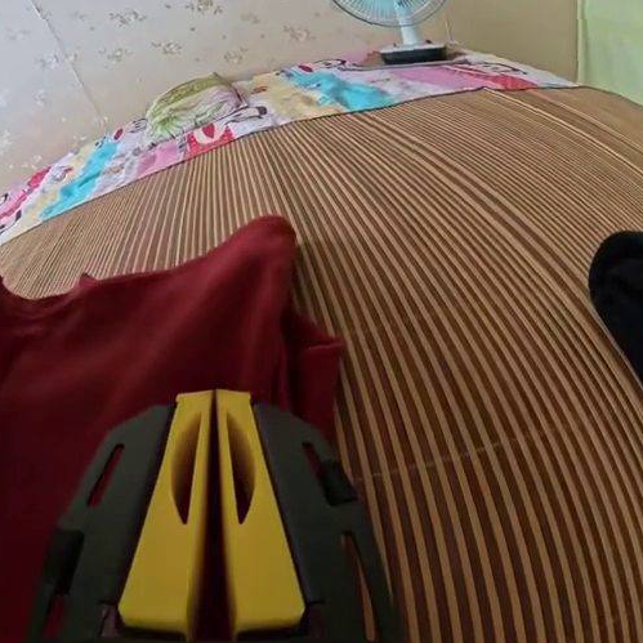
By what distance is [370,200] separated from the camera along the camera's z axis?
419 mm

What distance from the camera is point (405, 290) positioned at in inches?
11.68

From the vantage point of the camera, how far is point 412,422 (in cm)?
21.1

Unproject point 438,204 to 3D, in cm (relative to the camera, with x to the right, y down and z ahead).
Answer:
(13.1, -12.7, 39.3)

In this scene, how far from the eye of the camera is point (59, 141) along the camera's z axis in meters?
1.378

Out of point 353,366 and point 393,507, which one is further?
point 353,366

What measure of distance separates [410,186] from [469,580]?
40.0cm

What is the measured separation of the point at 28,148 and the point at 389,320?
1.991 metres

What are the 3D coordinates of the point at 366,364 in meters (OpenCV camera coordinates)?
(0.031, 0.028, 0.248)

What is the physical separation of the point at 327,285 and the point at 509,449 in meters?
0.189

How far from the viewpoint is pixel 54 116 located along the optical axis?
1.294m

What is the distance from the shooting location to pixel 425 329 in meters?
0.264

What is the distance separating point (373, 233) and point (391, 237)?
0.019 metres

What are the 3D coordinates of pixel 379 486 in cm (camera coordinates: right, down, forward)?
(3.5, 8.5, 18.5)

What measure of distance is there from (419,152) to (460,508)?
1.583 ft

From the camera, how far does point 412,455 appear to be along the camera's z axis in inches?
7.71

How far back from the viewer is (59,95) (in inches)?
48.90

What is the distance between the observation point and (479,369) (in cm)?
23.3

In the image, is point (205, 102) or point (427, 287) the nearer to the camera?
point (427, 287)

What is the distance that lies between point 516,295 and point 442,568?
0.683 feet

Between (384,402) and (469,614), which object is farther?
(384,402)

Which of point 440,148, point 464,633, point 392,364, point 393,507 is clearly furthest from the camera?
point 440,148

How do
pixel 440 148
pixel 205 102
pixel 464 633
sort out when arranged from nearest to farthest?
pixel 464 633
pixel 440 148
pixel 205 102
